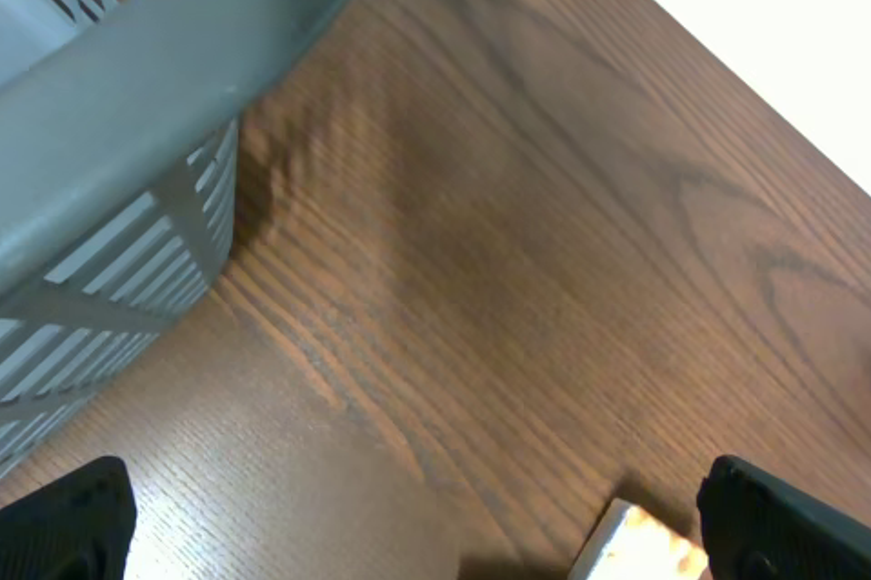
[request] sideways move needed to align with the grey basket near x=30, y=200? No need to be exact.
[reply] Left by 5 centimetres
